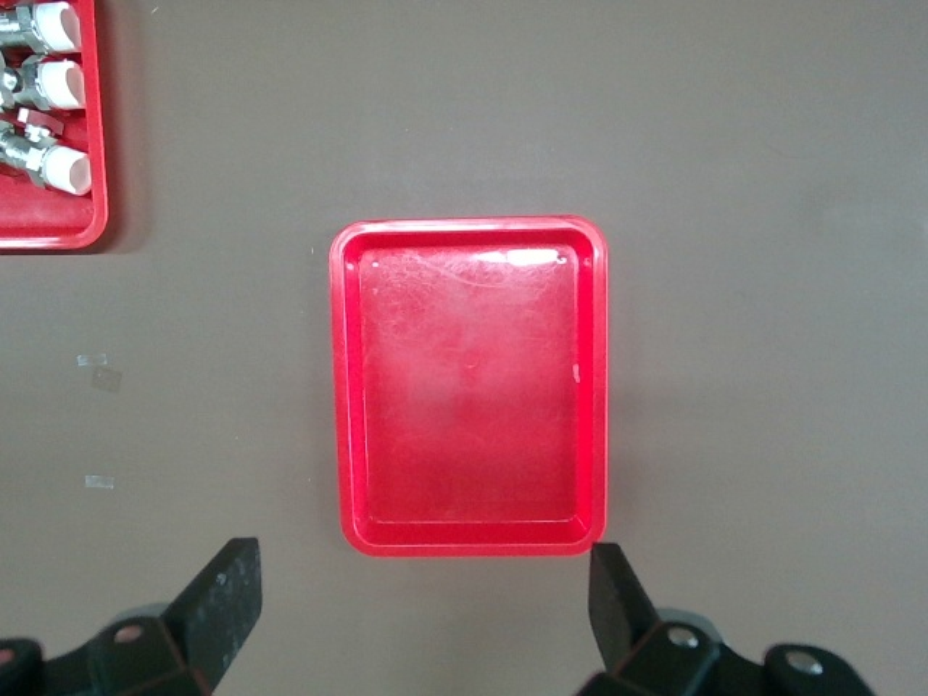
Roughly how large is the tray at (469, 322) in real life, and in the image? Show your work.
Actual size ≈ 33.2 cm
Edge pixels: (468, 219), (468, 554)
Apparent size = 554 - 219 = 335 px
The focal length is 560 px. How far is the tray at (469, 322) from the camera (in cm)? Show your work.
Distance = focal length · actual size / apparent size = 560 · 33.2 / 335 = 55.5 cm
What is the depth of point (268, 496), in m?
0.596
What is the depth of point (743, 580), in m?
0.588
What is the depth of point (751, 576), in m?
0.587
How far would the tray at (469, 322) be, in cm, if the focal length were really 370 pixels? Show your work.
Distance = focal length · actual size / apparent size = 370 · 33.2 / 335 = 36.7 cm
